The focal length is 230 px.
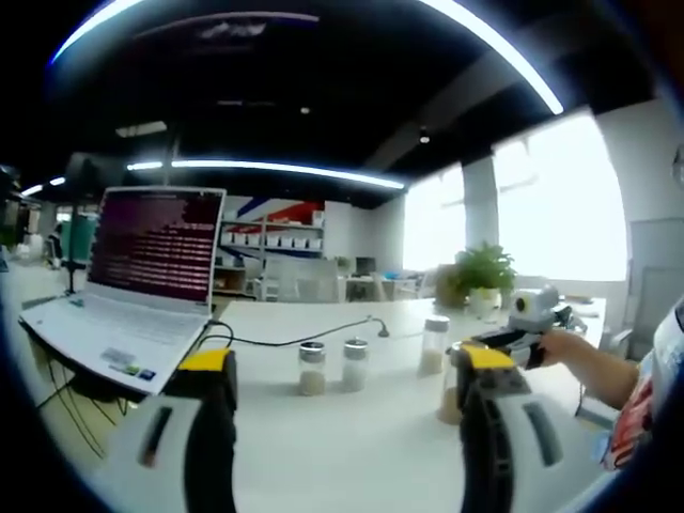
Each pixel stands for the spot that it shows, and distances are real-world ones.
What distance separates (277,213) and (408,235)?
120.21 inches

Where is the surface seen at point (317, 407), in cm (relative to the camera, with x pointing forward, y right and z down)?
(29.1, -4.7, 24.3)

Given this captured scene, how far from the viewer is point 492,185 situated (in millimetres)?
2459

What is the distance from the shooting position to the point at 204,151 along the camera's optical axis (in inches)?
119.70

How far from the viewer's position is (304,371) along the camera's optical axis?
1.095ft

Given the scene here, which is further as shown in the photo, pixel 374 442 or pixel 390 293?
pixel 390 293

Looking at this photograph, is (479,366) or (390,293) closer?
(479,366)

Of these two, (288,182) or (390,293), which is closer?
(390,293)

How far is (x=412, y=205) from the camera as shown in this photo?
4.376 meters

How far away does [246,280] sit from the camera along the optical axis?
3.150 m

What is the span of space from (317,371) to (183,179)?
534.5 centimetres

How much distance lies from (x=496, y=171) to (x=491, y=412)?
3.270 metres

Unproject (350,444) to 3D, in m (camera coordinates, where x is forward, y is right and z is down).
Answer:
(0.208, 0.003, 0.243)

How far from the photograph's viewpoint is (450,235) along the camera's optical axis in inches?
130.89

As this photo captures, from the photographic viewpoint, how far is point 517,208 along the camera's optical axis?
6.903ft

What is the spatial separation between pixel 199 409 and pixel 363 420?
0.295 metres

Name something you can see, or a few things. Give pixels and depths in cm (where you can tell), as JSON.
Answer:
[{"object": "black cable", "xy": [286, 344]}, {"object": "potted plant", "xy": [483, 273], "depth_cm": 95.7}, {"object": "white table", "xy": [352, 450]}, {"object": "open laptop", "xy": [139, 289]}, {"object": "taller bottle", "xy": [433, 344], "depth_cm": 41.7}]

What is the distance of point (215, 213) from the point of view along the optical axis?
1.222 feet
